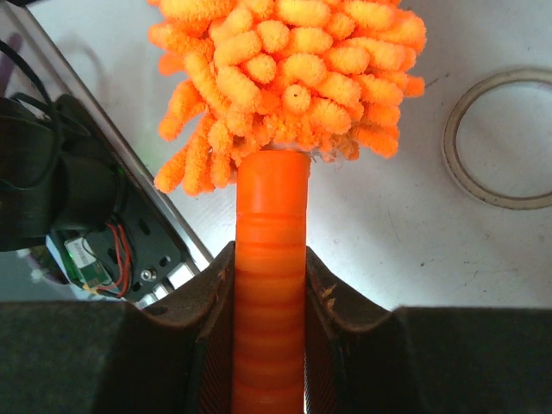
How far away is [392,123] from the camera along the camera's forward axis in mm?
113

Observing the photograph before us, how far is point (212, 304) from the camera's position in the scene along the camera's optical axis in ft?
0.267

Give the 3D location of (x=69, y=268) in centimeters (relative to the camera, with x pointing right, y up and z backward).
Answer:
(-18.9, -5.3, -31.1)

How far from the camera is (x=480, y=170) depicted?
0.233m

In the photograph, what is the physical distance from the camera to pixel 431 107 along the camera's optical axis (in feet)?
0.795

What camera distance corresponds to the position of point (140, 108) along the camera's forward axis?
0.306 meters

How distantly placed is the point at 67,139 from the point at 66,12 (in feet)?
0.429

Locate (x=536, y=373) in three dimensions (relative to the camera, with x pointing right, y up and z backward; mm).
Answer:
(24, -15, -31)

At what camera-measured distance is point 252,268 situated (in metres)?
0.110

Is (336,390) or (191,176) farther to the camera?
(191,176)

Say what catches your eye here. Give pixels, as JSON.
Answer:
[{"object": "tape ring", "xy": [504, 138]}]

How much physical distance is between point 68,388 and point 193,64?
0.097m

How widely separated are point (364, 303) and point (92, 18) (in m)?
0.370

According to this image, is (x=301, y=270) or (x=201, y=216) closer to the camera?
(x=301, y=270)

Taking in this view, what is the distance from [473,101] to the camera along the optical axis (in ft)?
0.765

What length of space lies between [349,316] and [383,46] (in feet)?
0.264

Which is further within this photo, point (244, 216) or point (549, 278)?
point (549, 278)

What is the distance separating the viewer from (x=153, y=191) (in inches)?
11.80
